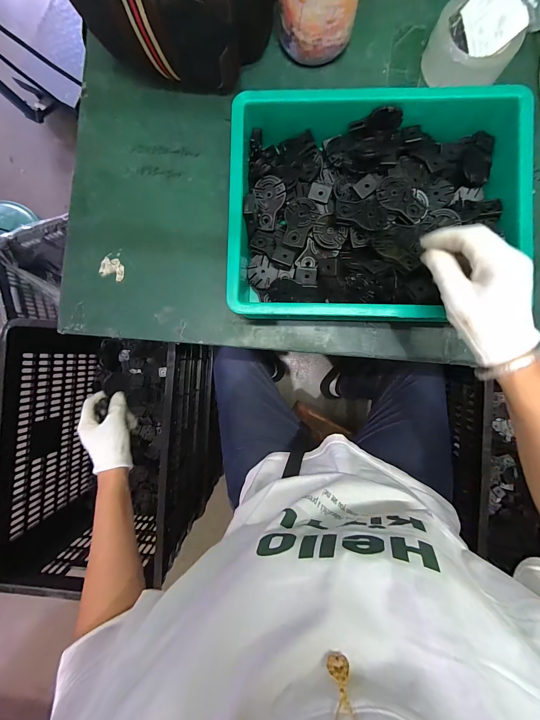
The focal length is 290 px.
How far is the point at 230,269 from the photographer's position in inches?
13.40

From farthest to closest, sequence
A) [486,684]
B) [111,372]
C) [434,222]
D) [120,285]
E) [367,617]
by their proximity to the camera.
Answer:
[111,372] > [120,285] > [434,222] > [367,617] > [486,684]

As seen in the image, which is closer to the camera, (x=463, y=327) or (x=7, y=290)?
(x=463, y=327)

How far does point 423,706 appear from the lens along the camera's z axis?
0.177 meters

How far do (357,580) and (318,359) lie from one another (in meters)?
0.939

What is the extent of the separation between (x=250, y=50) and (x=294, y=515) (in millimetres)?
593

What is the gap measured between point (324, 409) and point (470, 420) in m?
0.612

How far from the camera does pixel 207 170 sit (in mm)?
421

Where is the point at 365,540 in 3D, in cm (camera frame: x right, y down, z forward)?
(8.5, 16.1, 26.7)

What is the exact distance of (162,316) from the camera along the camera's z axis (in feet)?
1.391

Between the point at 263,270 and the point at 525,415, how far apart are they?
12.47 inches

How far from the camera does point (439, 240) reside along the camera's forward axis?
0.888 feet

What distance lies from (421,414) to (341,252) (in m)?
0.390

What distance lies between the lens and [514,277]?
24.4 cm

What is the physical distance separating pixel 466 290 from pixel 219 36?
0.397 meters

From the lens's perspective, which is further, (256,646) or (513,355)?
(513,355)

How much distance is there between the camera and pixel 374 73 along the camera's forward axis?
410 millimetres

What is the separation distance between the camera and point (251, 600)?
0.229 metres

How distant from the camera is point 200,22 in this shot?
0.313m

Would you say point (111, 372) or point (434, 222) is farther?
point (111, 372)

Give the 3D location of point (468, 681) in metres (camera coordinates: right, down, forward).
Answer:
(0.115, 0.186, 0.178)

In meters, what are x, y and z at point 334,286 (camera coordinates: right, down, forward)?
(0.085, -0.096, 0.380)

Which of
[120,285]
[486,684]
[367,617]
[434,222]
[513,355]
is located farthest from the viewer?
[120,285]
